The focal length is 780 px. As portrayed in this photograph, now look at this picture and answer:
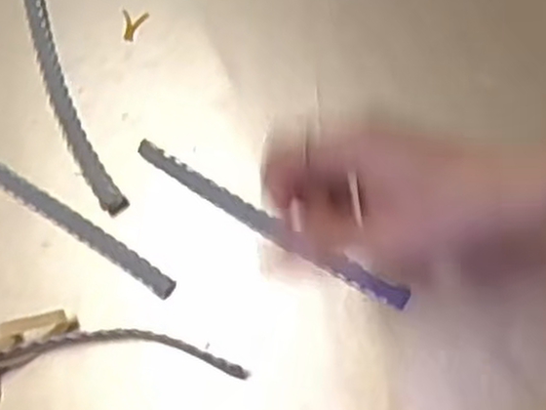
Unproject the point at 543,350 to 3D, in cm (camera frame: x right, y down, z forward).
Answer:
(14.1, 7.6, 40.4)

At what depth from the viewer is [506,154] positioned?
359 mm

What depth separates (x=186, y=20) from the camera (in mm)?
536

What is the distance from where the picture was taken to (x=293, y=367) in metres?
0.442

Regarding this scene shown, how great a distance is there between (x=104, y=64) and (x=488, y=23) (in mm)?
258

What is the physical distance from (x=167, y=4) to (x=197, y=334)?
22.8 cm

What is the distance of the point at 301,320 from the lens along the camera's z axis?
1.462 ft

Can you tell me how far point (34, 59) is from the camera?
54.5 cm

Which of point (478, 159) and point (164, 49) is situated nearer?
point (478, 159)

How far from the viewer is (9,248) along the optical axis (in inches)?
19.97

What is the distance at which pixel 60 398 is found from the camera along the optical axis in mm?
469

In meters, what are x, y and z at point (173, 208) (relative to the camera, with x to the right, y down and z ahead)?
(-0.058, 0.001, 0.488)

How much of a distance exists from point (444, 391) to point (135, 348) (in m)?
0.173

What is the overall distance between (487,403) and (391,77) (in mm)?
201

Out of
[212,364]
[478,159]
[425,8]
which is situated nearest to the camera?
[478,159]

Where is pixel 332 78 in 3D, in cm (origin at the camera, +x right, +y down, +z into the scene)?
(3.8, -8.0, 49.3)

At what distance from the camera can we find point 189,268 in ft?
1.553

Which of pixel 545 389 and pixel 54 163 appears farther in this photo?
pixel 54 163

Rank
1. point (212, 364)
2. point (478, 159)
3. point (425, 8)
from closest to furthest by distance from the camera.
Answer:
point (478, 159)
point (212, 364)
point (425, 8)

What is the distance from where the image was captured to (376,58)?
496 mm

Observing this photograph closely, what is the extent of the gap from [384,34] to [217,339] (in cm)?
21.7

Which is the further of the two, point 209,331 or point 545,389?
point 209,331

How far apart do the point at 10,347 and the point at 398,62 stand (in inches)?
10.96
